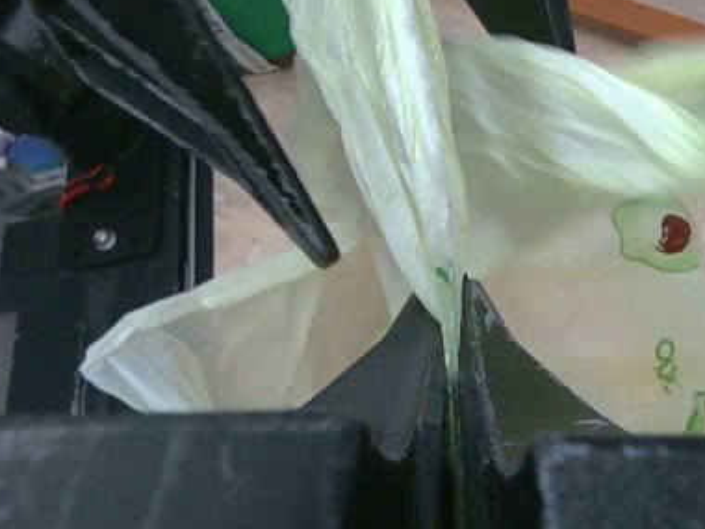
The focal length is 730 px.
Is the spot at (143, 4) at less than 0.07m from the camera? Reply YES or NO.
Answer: NO.
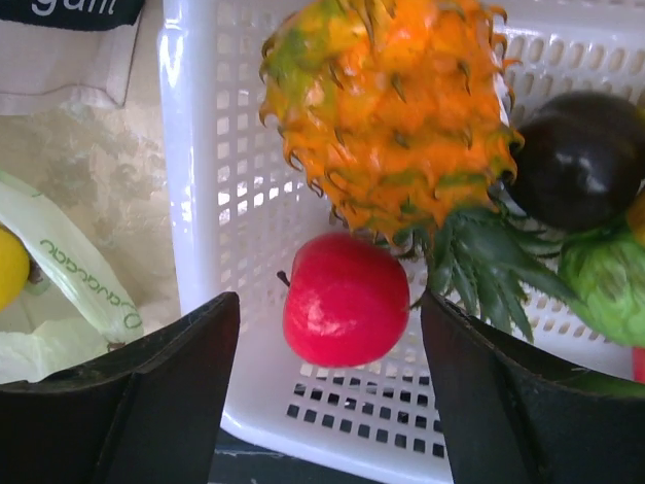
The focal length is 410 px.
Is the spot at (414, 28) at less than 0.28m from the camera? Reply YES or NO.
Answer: YES.
